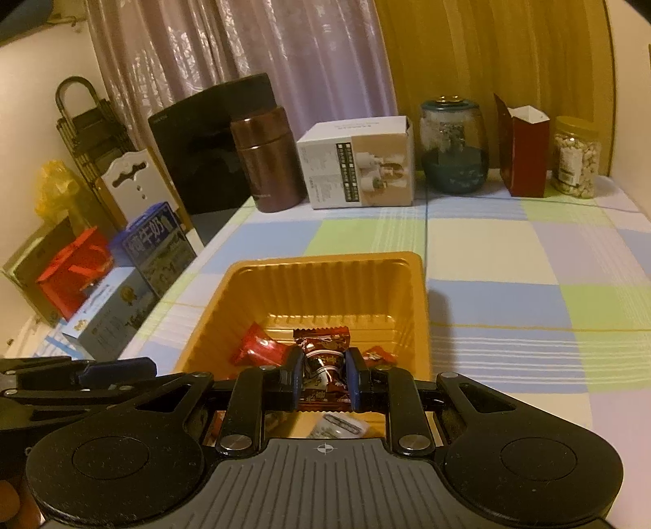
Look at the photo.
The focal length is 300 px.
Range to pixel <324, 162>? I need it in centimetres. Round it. Approximately 48 centimetres.
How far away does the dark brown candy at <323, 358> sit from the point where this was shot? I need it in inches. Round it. The depth is 5 inches.
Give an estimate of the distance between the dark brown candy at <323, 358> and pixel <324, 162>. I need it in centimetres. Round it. Just about 42 centimetres.
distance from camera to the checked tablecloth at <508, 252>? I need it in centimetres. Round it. Around 35 centimetres.
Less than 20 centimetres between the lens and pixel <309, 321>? No.
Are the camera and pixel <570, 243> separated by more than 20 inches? No.
